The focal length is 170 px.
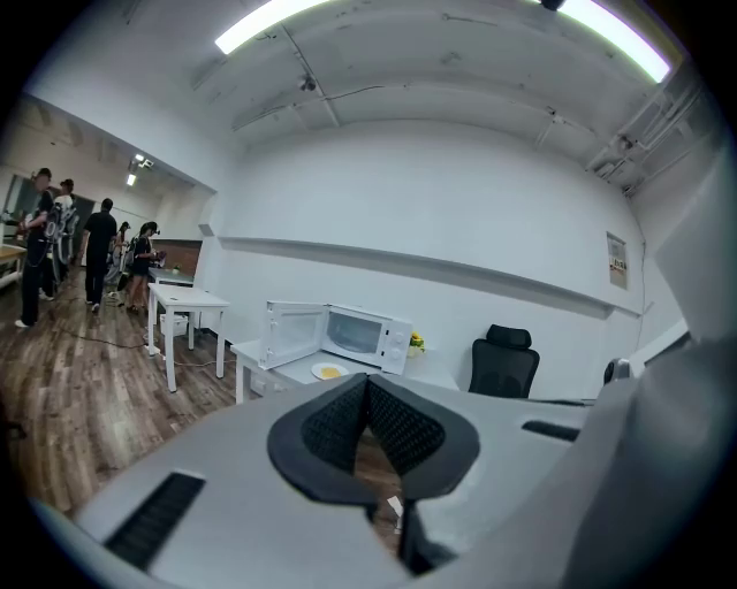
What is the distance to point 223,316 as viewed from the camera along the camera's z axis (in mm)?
1403

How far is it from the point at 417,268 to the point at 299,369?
3.975ft

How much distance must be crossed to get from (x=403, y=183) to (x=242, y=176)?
2436 millimetres

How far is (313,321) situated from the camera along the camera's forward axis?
788 millimetres

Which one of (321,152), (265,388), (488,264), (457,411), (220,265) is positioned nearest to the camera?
(457,411)

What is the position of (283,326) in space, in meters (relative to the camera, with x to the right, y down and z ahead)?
(-0.311, 0.125, 0.603)

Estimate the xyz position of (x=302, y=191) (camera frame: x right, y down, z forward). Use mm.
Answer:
(-714, -1105, 1678)

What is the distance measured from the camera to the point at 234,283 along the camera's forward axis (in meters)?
2.042

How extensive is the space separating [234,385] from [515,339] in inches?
98.15

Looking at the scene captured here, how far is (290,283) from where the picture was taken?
5.868 ft

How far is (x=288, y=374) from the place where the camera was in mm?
572

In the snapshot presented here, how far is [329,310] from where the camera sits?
0.874 m

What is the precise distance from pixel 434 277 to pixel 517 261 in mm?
717

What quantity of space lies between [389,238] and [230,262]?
2.238m

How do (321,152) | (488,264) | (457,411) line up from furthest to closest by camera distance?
(321,152), (488,264), (457,411)

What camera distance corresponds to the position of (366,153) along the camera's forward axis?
1.525 metres

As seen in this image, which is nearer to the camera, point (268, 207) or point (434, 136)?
point (434, 136)

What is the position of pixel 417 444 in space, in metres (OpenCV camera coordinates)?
(0.022, 0.069, 0.062)

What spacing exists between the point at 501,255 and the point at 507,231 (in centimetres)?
22.8

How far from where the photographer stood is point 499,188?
1203mm

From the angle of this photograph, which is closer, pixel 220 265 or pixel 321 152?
pixel 321 152

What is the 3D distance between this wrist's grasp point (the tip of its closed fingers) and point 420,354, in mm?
1196

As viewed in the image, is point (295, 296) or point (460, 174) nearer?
point (460, 174)

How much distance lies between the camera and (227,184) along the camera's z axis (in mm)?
1945

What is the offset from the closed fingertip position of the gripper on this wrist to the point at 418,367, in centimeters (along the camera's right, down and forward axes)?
(28.0, 37.4, 81.2)

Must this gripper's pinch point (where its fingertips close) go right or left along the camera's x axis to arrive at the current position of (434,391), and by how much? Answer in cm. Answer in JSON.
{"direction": "right", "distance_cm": 2.8}

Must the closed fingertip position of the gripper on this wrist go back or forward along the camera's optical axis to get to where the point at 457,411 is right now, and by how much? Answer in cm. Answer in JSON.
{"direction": "back", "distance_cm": 4.7}
